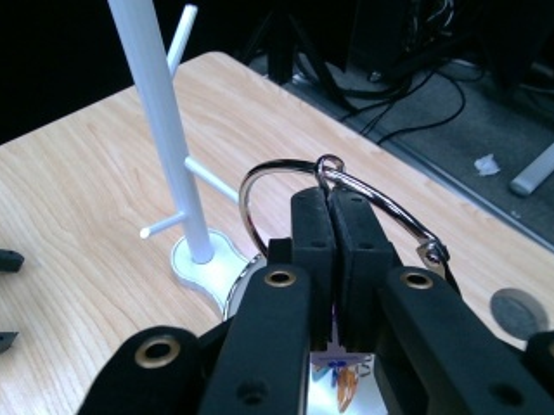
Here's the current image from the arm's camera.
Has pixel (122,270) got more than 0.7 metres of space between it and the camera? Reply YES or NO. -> NO
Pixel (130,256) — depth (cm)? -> around 37.4 centimetres
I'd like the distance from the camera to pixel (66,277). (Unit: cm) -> around 36.3 centimetres
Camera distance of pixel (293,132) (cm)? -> around 48.2 centimetres
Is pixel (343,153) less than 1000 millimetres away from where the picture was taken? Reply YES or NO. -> YES
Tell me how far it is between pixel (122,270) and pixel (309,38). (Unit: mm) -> around 1327 millimetres
